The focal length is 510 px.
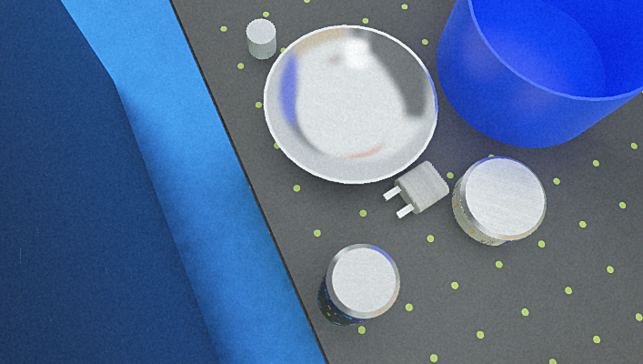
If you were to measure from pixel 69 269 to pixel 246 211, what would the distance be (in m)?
0.853

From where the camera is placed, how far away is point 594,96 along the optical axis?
22.41 inches

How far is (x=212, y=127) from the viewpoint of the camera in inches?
55.67

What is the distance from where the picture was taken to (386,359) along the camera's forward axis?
47.4cm

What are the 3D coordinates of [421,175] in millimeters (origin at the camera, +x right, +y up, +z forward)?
(99, 7, 510)

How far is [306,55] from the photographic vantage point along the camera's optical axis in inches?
21.41

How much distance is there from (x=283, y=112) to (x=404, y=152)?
0.130 m

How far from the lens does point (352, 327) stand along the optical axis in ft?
1.579

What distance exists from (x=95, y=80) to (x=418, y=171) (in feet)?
2.861

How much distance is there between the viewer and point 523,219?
48.7 centimetres

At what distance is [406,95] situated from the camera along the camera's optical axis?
1.789ft

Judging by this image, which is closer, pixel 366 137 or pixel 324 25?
pixel 366 137

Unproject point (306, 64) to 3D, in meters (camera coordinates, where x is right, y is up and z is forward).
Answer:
(-0.016, 0.125, 0.547)

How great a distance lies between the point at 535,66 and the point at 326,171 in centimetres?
27.3

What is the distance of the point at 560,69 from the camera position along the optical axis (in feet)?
1.894

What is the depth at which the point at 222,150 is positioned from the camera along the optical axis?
139.5 cm

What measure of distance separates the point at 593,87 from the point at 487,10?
0.147 meters

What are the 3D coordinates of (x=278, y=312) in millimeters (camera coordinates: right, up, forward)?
(-106, -324, 1272)

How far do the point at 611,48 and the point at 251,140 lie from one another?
1.335ft
